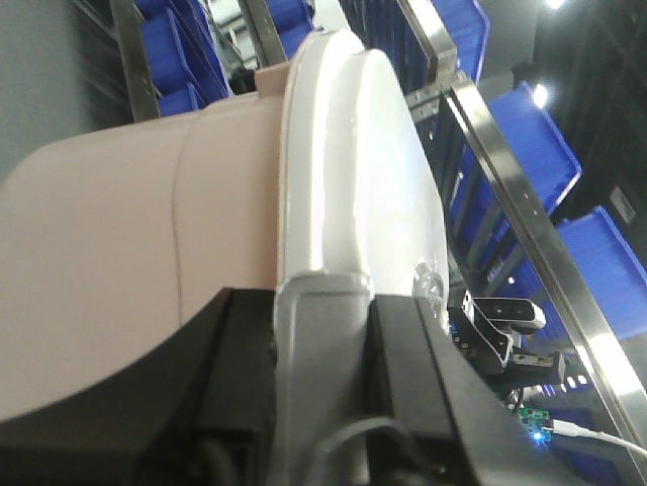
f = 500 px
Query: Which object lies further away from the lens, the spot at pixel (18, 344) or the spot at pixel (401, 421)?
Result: The spot at pixel (18, 344).
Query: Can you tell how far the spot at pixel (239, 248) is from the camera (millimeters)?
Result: 129 mm.
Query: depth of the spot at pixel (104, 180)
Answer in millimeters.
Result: 159 mm.
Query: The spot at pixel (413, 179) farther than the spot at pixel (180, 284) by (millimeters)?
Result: 51 mm.
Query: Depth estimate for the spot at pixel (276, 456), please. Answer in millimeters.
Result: 89 mm.
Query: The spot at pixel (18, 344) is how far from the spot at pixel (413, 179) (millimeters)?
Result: 143 mm.
